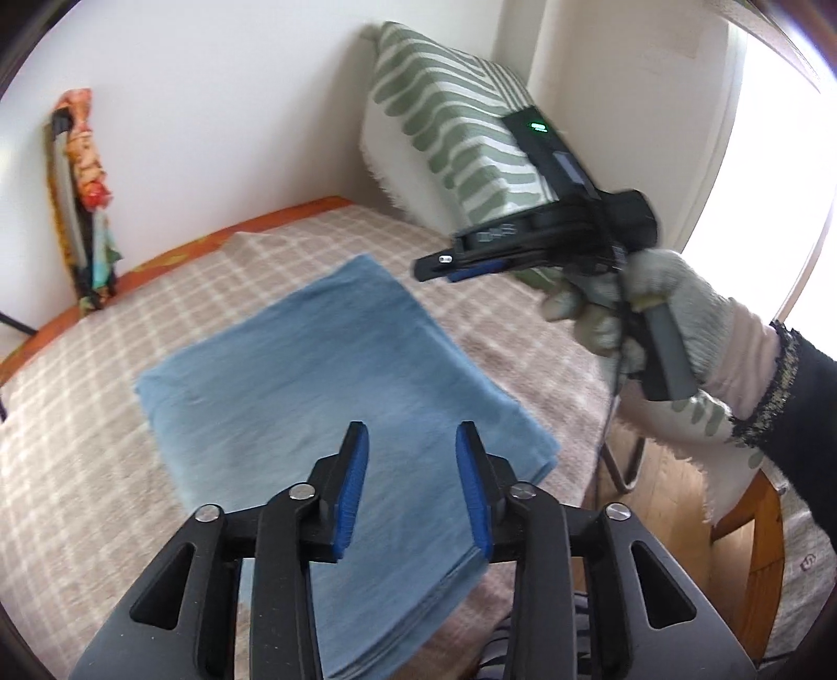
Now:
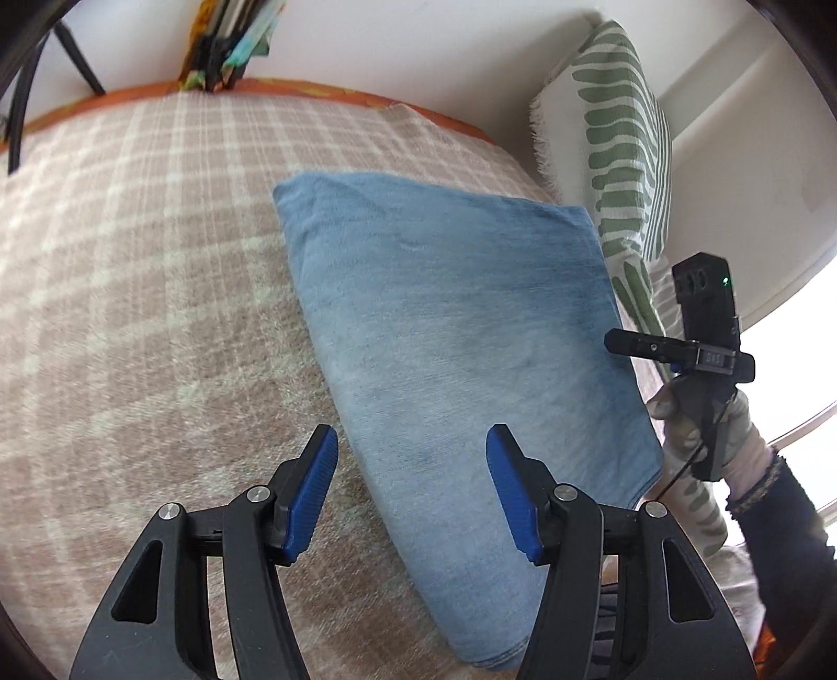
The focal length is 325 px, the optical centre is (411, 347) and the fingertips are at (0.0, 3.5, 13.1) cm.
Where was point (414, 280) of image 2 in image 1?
[201, 423]
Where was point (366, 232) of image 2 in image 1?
[170, 405]
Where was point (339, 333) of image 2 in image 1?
[183, 475]
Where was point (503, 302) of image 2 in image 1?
[280, 399]
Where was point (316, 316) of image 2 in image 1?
[172, 469]
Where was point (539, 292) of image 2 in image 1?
[323, 369]
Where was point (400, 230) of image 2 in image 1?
[187, 393]
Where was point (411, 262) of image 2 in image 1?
[198, 411]
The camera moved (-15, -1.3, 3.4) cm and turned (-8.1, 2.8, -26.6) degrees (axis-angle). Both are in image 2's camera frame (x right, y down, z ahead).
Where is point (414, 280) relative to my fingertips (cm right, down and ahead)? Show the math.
Match in image 1: (201, 423)
Lens distortion: too large to triangulate
Depth by eye ≈ 15.8 cm
Right of the camera = (x - centre x) × depth / focal length = (414 - 411) × 15.8 / 325 = 0.1 cm
Down from the camera = (y - centre y) × depth / focal length = (280 - 347) × 15.8 / 325 = -3.3 cm
From the fingertips = (right, down, depth) - fingertips = (0.1, -3.3, 15.8) - (0.0, 3.5, 13.1) = (0.1, -6.8, 2.7) cm
Between the fingers? no
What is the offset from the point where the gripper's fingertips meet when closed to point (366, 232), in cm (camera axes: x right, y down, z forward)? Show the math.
Match in image 1: (170, 405)
Lens distortion: too large to triangulate
Depth by eye ≈ 15.5 cm
Right of the camera ≈ -2.2 cm
Down from the camera ≈ -5.8 cm
From the fingertips = (right, down, depth) - fingertips = (-2.2, -5.8, 15.5) - (0.0, 3.5, 13.1) = (-2.2, -9.3, 2.4) cm
Between the fingers? no
